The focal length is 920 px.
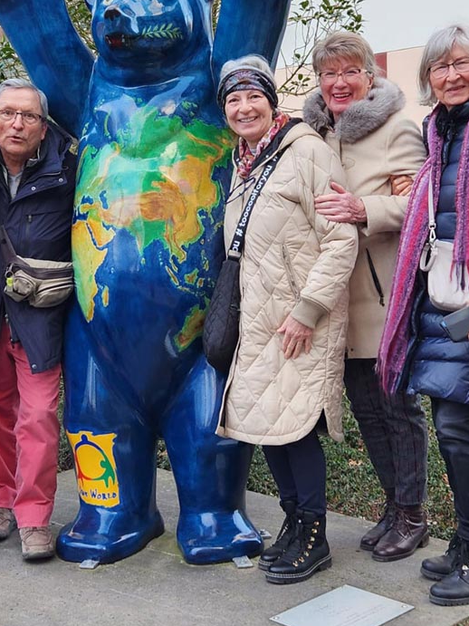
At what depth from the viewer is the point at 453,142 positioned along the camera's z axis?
2586 mm

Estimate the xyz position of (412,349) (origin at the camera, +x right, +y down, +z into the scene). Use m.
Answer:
(0.51, 0.10, 2.65)

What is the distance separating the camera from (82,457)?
3.09 metres

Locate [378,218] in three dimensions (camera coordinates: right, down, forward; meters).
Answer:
(0.42, -0.28, 2.70)

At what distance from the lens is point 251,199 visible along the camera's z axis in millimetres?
2696

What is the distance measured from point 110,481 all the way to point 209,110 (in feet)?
4.17

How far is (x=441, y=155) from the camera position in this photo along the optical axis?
2587 millimetres

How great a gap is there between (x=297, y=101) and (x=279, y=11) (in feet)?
27.0

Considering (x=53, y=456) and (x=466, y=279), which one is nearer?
(x=466, y=279)

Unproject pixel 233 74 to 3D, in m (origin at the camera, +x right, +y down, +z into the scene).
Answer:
(0.00, -0.71, 2.71)

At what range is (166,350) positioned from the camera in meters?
2.95

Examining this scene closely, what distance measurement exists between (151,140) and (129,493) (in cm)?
116

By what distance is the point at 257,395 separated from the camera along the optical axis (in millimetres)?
2690

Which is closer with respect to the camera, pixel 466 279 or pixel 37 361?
pixel 466 279

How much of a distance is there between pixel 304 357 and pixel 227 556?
2.48 feet

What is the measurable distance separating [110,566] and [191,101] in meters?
1.53

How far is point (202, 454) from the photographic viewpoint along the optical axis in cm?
299

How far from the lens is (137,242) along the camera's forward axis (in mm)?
2881

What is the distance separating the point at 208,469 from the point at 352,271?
0.80 metres

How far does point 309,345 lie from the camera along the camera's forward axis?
8.78 ft

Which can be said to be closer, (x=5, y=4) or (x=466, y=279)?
(x=466, y=279)
